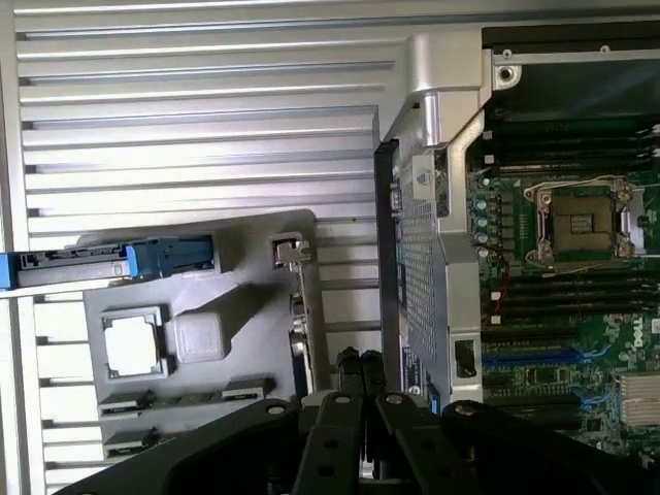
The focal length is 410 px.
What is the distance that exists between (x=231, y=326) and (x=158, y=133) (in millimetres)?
217

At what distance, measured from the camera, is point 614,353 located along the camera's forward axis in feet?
1.186

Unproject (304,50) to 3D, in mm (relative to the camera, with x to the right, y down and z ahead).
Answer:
(-22, -183, 366)

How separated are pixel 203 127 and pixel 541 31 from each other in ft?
0.913

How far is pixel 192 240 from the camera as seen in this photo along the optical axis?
11.60 inches

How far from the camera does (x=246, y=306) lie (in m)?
0.337

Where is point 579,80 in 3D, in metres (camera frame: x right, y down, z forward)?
(0.154, -0.106, 0.248)

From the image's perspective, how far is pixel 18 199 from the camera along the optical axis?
1.223 ft

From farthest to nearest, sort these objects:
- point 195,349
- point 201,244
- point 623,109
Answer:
1. point 623,109
2. point 201,244
3. point 195,349

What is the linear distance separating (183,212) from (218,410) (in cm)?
18.3

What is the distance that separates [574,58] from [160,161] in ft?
1.071

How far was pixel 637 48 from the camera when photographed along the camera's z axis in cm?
20.7

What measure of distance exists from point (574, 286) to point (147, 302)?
1.252 feet

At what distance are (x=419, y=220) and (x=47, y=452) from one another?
0.404m

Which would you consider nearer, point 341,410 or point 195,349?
point 341,410

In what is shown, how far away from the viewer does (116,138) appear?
37.0 cm

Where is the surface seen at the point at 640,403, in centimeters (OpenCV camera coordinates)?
(27.6, 13.4, 35.5)

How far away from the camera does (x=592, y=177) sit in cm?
35.4

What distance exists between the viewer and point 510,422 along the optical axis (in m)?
0.096

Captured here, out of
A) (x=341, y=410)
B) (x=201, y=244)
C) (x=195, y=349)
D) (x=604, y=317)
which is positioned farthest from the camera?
(x=604, y=317)

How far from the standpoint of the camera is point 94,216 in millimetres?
372

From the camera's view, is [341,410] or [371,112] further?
[371,112]
